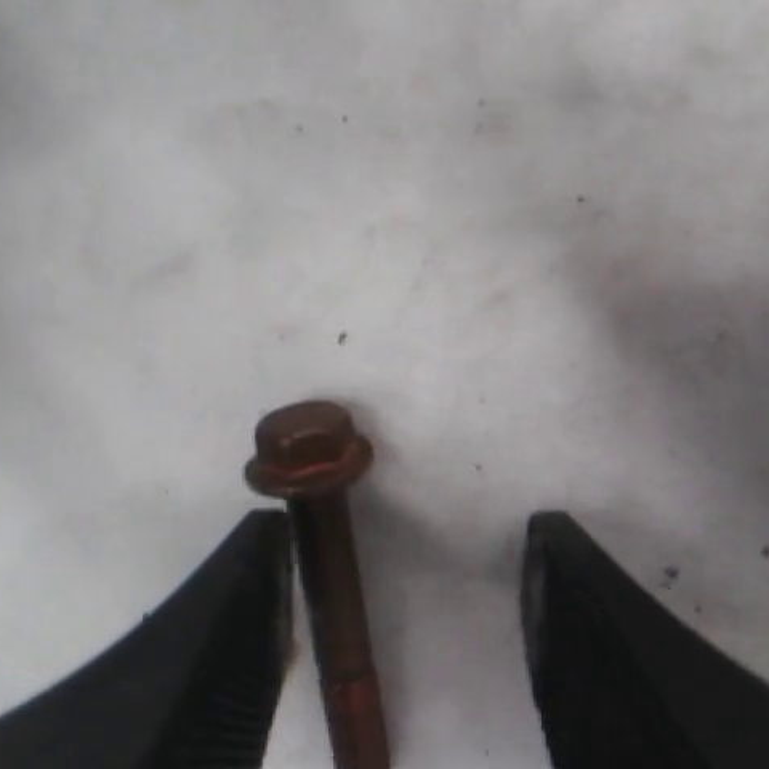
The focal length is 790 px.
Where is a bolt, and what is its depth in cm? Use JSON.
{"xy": [319, 531], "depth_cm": 12.5}
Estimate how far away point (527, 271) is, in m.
0.122
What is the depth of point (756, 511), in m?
0.124
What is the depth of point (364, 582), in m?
0.141
